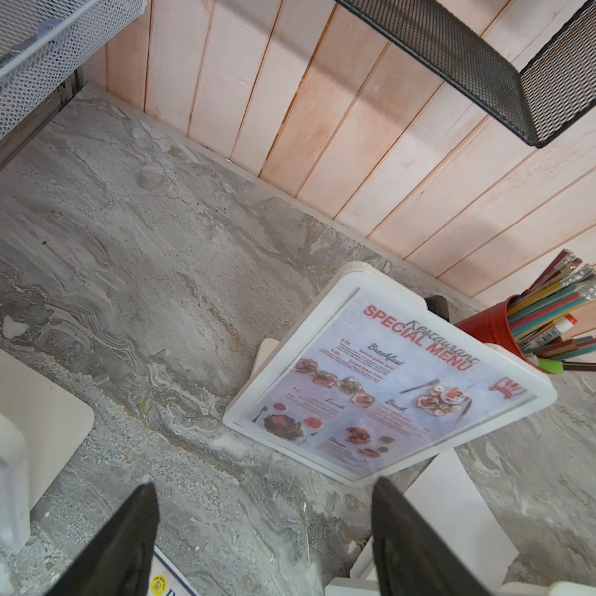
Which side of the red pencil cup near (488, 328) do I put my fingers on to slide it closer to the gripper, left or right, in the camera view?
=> Right
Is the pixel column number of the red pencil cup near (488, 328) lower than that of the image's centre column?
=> No
